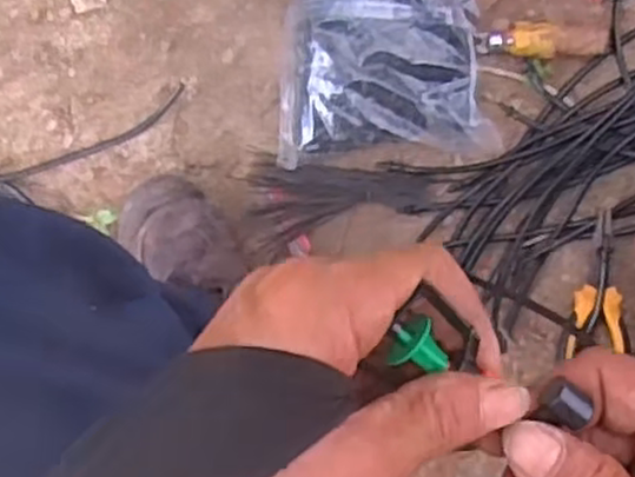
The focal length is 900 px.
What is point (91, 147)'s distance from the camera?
32.78 inches

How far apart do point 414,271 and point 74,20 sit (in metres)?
0.682

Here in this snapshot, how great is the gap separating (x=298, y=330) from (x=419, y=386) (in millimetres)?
43

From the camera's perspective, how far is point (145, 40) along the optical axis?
32.96 inches

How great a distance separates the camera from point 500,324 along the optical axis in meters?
0.761

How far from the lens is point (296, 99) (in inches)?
30.17

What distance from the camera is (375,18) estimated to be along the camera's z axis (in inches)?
28.78

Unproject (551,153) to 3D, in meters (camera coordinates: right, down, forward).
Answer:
(0.198, -0.072, 0.746)

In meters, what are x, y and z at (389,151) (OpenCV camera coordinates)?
(0.064, -0.077, 0.792)

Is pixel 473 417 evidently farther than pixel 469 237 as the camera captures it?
No

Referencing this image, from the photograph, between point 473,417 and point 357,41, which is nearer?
point 473,417

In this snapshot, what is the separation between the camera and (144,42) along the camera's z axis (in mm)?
837

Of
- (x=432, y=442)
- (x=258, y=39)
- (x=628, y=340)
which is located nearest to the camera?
(x=432, y=442)

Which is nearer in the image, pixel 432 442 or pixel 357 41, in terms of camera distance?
pixel 432 442

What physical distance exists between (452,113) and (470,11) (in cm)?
8.9

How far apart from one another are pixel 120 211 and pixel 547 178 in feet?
1.218

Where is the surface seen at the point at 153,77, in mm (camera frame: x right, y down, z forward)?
(-148, -147, 834)

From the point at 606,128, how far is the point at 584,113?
0.023 meters

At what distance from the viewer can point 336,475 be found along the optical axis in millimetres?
224

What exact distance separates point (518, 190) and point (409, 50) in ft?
0.492

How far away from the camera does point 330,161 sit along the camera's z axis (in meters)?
0.796

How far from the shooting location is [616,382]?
0.266 m

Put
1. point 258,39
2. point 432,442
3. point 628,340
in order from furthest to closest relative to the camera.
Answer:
point 258,39 → point 628,340 → point 432,442
